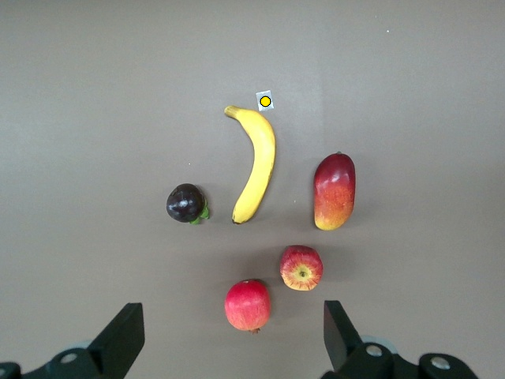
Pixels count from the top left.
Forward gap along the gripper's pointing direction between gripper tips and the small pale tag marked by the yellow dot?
34.8 cm
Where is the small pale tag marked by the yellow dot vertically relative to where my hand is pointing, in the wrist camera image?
Up by 18.0 cm
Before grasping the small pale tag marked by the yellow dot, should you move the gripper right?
Yes
